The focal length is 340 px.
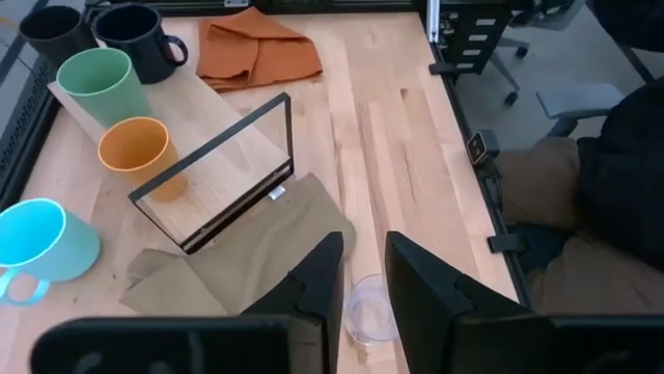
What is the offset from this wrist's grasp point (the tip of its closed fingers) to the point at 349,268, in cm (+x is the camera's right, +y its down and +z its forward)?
(1.1, 9.5, 38.1)

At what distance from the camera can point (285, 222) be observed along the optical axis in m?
0.509

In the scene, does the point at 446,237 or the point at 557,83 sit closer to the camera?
the point at 446,237

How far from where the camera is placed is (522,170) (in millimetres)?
849

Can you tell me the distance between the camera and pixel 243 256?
0.471m

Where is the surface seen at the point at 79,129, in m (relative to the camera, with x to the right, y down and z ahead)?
(-0.449, -0.107, 0.584)

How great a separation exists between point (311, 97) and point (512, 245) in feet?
1.444

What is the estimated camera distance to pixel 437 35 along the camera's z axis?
0.744m

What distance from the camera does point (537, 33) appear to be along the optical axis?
226.2 centimetres

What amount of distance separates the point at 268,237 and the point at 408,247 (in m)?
0.419

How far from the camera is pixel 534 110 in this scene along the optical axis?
1.864m

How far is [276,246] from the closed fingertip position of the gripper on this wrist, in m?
0.394

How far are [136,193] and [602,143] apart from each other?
899mm

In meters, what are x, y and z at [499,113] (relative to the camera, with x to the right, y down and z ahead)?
(0.909, -0.422, 1.837)

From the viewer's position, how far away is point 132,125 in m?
0.412

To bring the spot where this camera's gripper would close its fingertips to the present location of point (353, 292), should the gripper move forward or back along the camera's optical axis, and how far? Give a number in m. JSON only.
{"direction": "forward", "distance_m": 0.364}

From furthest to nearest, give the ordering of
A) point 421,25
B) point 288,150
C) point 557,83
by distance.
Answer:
point 557,83 → point 421,25 → point 288,150

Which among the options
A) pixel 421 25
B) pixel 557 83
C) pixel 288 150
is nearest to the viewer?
pixel 288 150

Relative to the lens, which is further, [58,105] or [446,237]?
[58,105]

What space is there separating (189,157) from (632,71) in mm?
2758

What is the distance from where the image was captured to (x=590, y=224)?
0.750 meters

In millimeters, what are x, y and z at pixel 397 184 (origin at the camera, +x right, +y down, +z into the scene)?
(107, -10, 569)

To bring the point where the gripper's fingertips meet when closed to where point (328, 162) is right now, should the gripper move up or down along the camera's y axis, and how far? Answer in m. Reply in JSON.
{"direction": "up", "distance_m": 0.067}

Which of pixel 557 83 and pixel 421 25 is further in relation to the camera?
pixel 557 83

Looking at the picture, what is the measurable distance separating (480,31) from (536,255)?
1.899 ft

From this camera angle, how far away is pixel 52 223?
1.416 ft

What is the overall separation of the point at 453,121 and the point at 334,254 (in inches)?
24.61
